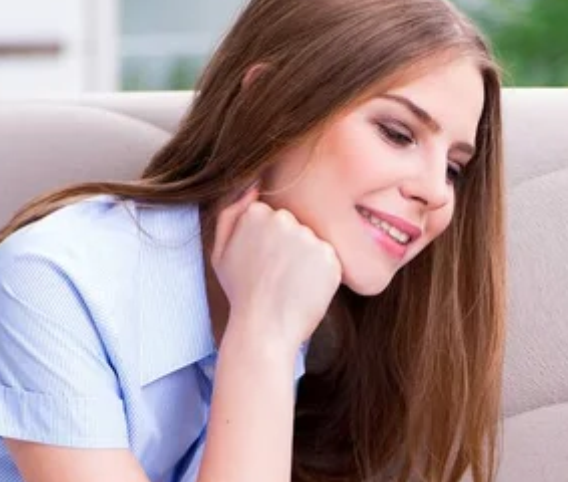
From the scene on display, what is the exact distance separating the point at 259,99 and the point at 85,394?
0.41 metres

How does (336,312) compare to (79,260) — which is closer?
(79,260)

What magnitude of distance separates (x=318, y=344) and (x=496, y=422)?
26cm

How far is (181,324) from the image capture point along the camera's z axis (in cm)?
250

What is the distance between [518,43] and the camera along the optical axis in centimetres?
995

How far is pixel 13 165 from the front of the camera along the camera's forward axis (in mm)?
2981

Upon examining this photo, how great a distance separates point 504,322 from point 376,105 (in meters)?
0.26

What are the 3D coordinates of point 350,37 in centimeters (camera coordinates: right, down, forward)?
(5, -16, 256)

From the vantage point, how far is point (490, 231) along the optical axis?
2675 millimetres

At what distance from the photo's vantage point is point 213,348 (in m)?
2.57

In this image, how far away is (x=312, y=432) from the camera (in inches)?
111

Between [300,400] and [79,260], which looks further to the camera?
[300,400]

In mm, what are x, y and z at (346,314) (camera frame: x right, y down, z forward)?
(55, 65, 2867)

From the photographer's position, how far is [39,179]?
296 centimetres

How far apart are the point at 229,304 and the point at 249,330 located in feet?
0.58

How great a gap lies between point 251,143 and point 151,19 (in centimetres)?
788

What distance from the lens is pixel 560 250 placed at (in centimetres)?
274

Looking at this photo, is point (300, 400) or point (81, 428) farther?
point (300, 400)

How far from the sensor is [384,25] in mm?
2567

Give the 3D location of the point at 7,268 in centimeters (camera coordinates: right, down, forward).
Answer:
(-20, 2, 235)

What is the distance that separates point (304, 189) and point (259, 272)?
110 millimetres
